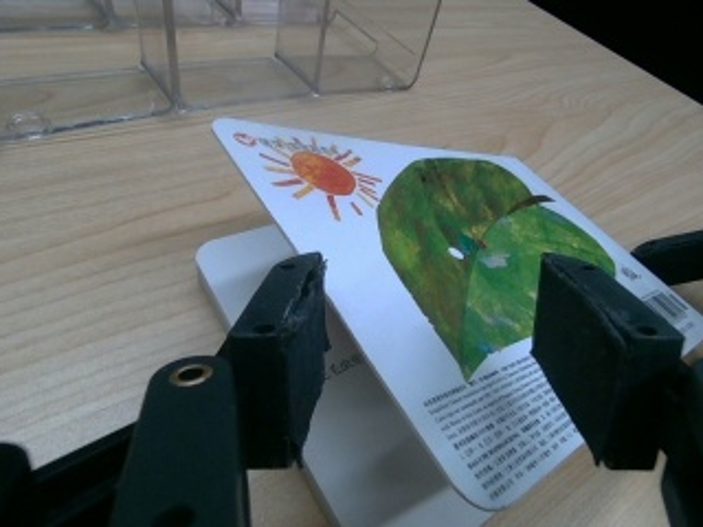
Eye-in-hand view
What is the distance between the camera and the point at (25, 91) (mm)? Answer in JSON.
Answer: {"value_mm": 238}
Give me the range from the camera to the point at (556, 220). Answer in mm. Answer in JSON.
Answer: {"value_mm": 202}
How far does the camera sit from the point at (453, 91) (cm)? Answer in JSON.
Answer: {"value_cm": 33.8}
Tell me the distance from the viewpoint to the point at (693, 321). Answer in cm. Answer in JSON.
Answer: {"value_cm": 19.0}
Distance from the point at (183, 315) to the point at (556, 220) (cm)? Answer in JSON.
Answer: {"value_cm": 15.6}
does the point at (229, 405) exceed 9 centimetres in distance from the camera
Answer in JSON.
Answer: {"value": false}
